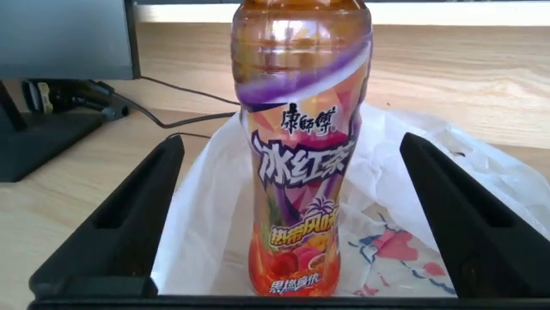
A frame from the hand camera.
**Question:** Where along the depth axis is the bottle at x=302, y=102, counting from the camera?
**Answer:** About 0.11 meters

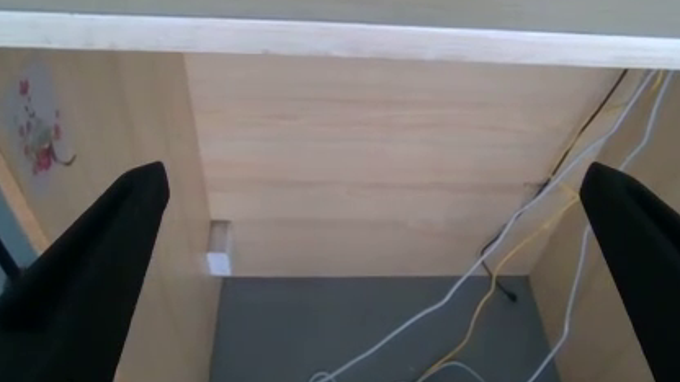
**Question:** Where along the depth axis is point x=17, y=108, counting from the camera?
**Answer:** About 0.34 meters

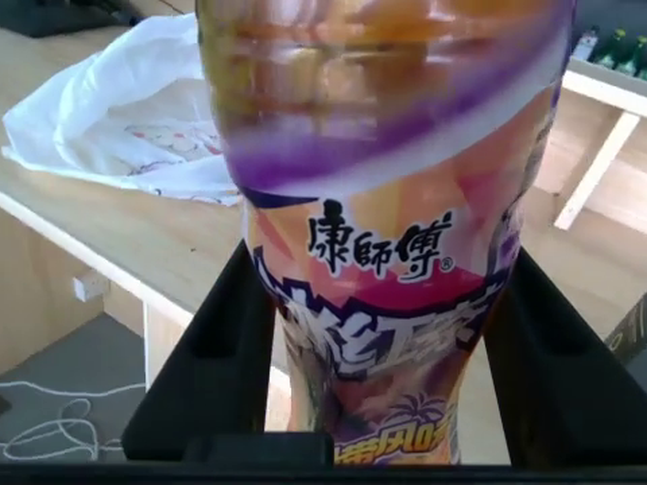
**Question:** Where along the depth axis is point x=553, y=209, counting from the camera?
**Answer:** About 0.58 meters

